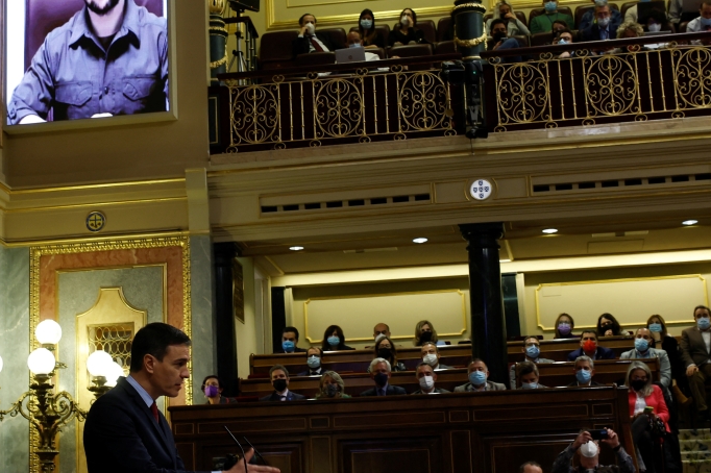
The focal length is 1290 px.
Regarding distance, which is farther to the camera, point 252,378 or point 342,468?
point 252,378

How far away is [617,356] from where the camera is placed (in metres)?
12.4

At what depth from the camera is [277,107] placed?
1235 centimetres

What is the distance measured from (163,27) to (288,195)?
6.70 feet

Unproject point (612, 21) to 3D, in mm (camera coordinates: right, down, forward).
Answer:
(2658, -2230, 13425)

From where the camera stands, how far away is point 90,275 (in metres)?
12.1

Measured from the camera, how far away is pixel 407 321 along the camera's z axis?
50.7 feet

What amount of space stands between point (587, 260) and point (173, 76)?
18.7 ft

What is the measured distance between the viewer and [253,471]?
10.6 feet

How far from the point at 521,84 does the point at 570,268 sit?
3.78 m

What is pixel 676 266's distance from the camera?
50.2ft

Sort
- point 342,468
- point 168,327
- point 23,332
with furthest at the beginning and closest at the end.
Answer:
point 23,332 > point 342,468 > point 168,327

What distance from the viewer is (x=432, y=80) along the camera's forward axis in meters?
12.3

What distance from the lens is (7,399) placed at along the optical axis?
11657 mm

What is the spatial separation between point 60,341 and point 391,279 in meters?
4.80

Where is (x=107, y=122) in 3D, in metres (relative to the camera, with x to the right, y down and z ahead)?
(-2.37, -1.09, 12.22)

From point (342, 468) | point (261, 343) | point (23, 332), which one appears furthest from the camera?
point (261, 343)

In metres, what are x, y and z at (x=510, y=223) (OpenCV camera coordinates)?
(1.46, -0.12, 12.23)

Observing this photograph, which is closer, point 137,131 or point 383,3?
point 137,131

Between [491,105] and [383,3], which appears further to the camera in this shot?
[383,3]

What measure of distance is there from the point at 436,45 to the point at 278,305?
362 cm

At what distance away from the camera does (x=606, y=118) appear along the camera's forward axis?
1206 centimetres

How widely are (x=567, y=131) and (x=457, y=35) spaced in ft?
4.65
